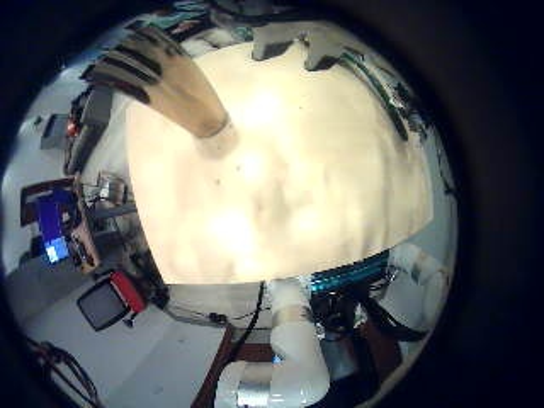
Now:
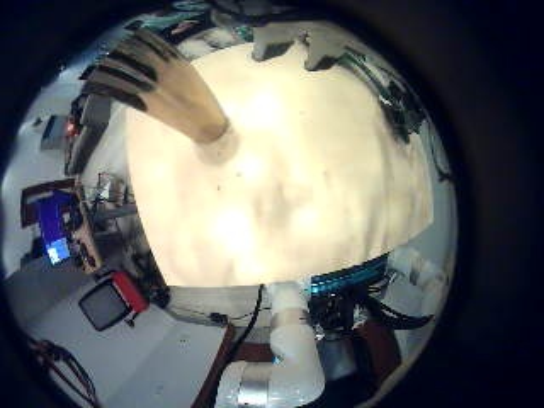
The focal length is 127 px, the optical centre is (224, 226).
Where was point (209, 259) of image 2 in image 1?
[209, 256]
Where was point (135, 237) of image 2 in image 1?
[134, 236]
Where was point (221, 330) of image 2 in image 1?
[221, 330]
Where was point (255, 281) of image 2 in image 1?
[256, 277]
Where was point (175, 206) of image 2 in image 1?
[175, 203]
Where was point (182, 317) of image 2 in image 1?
[181, 317]
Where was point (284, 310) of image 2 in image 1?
[285, 307]
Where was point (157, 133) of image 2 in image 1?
[157, 130]
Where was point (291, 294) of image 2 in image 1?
[292, 291]
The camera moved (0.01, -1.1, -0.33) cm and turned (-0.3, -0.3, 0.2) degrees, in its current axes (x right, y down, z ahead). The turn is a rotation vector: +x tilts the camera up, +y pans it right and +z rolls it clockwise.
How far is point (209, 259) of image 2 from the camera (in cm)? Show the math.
Same point in image 1: (209, 256)
Lens distortion: small
Corrected for the turn = (209, 256) rotated by (0.3, 0.3, -0.2) degrees = (210, 255)
Disparity in y = 255 - 259 = -4 px, too small to triangulate
Depth by eye ≈ 35.4 cm
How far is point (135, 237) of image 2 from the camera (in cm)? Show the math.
Same point in image 1: (134, 236)
Lens distortion: too large to triangulate
Depth by eye ≈ 150.5 cm
